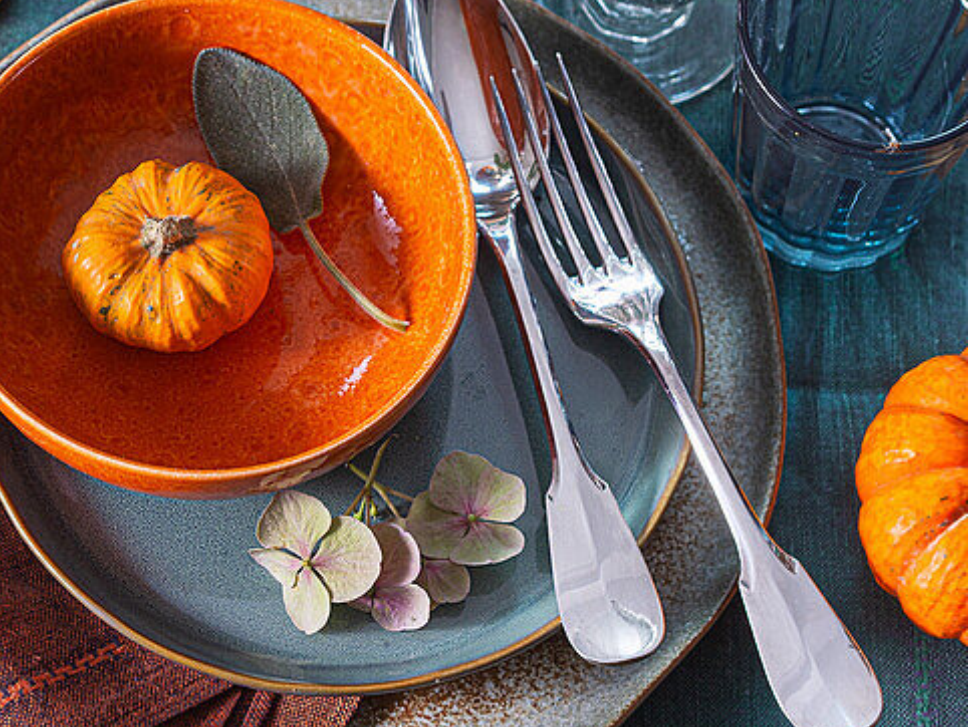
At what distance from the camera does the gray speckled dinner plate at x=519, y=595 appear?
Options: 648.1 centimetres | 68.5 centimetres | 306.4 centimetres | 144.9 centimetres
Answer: 68.5 centimetres
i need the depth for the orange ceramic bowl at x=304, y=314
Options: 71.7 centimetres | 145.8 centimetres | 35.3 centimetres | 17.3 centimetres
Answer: 71.7 centimetres
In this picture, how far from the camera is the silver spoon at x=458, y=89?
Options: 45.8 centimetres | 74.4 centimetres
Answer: 74.4 centimetres
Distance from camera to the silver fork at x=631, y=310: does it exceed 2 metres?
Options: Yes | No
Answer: No
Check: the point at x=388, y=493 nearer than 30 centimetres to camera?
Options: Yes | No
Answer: No
